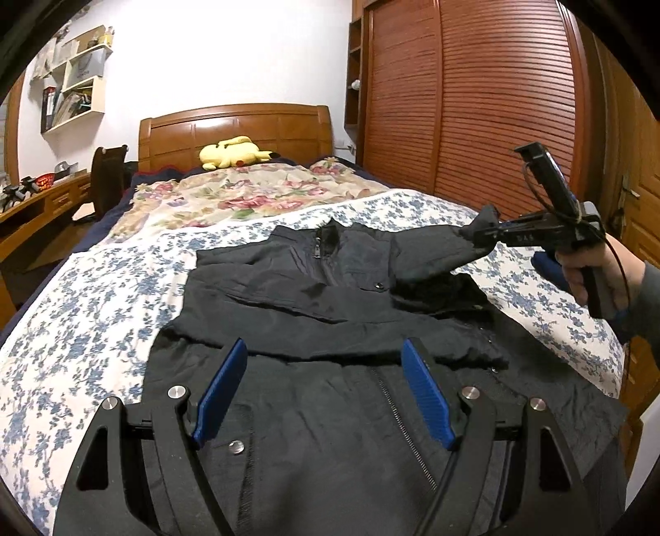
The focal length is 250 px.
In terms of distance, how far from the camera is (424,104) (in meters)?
0.953

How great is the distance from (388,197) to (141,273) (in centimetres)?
76.8

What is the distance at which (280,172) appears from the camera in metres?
1.341

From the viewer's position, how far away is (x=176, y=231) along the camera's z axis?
0.614 meters

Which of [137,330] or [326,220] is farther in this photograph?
[326,220]

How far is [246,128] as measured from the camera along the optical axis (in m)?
1.478

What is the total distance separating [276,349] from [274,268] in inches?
7.32

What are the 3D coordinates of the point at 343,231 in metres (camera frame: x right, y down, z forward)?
(0.043, -0.101, 0.558)

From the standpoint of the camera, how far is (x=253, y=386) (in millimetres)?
236

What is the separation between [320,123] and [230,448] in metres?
1.990

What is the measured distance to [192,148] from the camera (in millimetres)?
1378

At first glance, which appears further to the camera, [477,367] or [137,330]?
[137,330]

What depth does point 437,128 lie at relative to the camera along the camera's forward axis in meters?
0.931

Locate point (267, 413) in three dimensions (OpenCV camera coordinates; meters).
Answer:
(-0.053, 0.127, 0.210)

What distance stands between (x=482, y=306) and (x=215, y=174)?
1.439 meters

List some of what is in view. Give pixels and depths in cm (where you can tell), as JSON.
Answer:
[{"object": "blue floral sheet", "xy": [83, 329]}, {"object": "rose-patterned quilt", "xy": [247, 198]}, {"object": "black zip jacket", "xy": [313, 313], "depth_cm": 33.7}, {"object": "wooden headboard", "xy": [234, 131], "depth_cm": 145.5}, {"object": "sleeve", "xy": [429, 255], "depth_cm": 30.9}, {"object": "yellow plush toy", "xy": [232, 153], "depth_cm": 135.6}]

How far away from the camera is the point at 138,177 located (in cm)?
116.3

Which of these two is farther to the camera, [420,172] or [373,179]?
[373,179]
